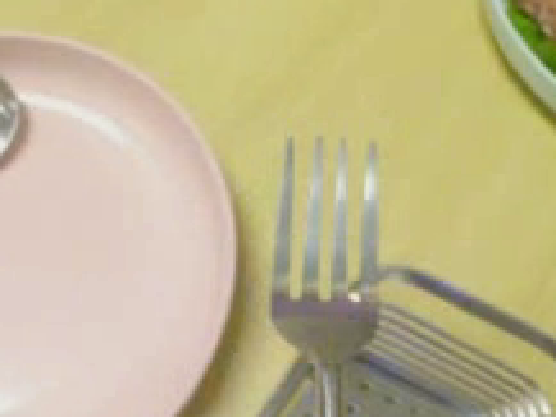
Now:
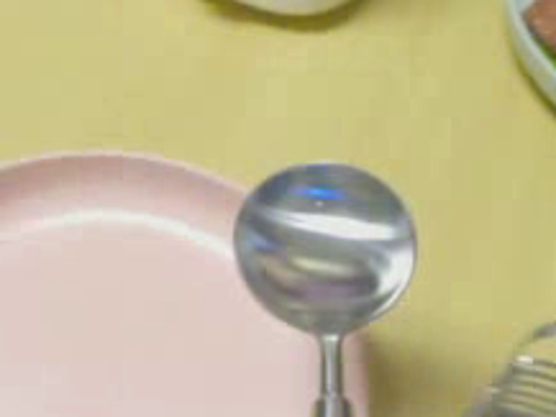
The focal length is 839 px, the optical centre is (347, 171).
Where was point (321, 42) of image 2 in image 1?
out of view
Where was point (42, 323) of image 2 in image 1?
out of view
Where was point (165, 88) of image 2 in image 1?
out of view
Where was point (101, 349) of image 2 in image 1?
out of view
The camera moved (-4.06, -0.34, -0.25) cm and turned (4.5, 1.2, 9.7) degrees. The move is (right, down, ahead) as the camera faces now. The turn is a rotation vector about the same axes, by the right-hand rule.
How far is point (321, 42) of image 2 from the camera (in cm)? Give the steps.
Match in image 1: out of view, so can't triangulate
Estimated depth ≈ 41.8 cm
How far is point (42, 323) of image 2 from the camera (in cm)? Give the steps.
Match in image 1: out of view, so can't triangulate
Estimated depth ≈ 30.0 cm
